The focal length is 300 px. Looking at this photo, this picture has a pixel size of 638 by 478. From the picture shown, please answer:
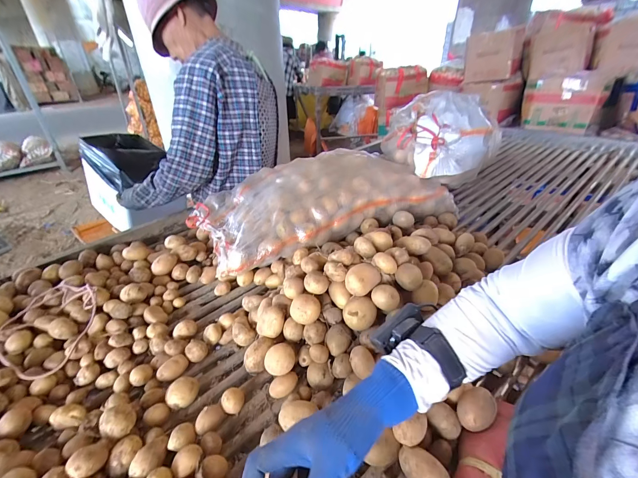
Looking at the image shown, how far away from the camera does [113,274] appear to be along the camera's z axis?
711 millimetres

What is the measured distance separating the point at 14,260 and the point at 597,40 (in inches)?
155.42

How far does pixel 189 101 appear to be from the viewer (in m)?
0.797

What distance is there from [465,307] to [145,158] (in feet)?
3.637

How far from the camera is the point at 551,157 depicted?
4.151ft

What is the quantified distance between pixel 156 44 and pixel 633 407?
1.174 meters

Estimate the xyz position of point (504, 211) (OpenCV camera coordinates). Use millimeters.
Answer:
(567, -84, 917)

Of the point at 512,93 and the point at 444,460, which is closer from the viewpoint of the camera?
the point at 444,460

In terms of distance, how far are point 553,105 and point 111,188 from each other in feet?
6.976

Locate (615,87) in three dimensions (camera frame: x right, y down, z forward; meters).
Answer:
(1.578, -0.806, 1.607)

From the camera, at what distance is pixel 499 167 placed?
1.203 meters

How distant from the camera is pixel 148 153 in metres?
1.058

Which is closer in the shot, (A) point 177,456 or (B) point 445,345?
(B) point 445,345

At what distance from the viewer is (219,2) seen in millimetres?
2147

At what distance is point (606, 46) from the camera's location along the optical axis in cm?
171.9

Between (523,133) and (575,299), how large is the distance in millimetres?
1587

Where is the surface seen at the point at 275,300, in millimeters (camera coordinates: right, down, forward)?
(-79, 112, 539)

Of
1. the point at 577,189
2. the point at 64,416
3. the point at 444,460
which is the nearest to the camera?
the point at 444,460

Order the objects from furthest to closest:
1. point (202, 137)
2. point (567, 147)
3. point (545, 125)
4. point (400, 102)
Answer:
point (400, 102)
point (545, 125)
point (567, 147)
point (202, 137)

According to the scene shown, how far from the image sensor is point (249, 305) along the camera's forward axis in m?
0.610

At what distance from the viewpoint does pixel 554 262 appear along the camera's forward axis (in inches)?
10.47

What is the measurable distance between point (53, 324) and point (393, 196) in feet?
2.514

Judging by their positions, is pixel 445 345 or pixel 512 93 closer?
pixel 445 345
